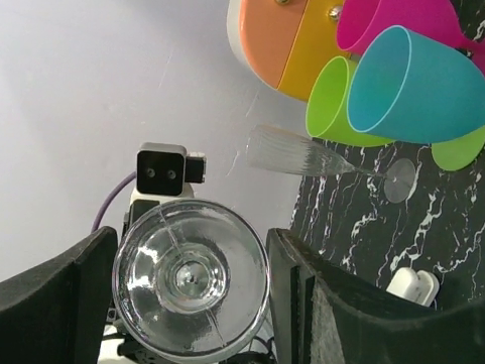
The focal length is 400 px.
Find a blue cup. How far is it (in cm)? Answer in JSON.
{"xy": [418, 92], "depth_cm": 27.9}
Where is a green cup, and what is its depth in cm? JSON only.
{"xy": [325, 105], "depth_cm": 42.9}
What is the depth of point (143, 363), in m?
0.434
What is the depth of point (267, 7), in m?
0.493
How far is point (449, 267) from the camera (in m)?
0.408
